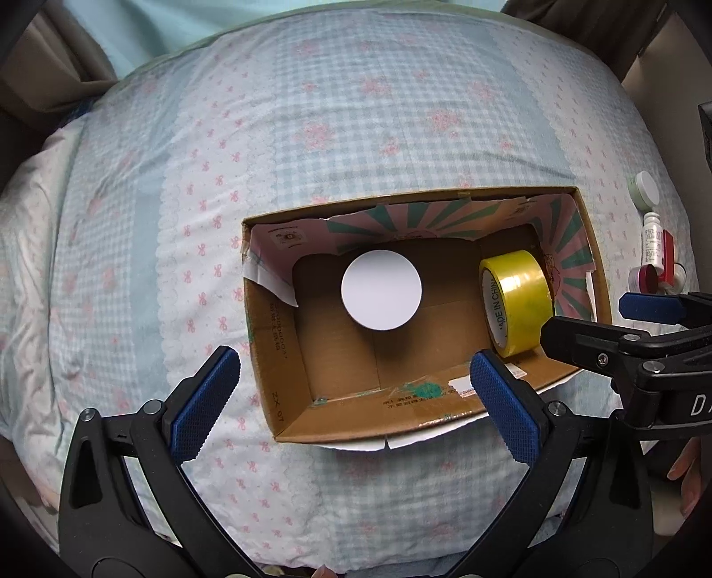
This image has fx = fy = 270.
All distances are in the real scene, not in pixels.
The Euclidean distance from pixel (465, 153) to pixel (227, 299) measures 34 cm.
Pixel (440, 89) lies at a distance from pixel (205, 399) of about 44 cm.
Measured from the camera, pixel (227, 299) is 28 cm away.
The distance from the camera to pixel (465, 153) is 31 cm.
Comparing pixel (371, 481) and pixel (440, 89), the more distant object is pixel (440, 89).
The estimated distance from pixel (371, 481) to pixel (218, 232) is 34 cm.
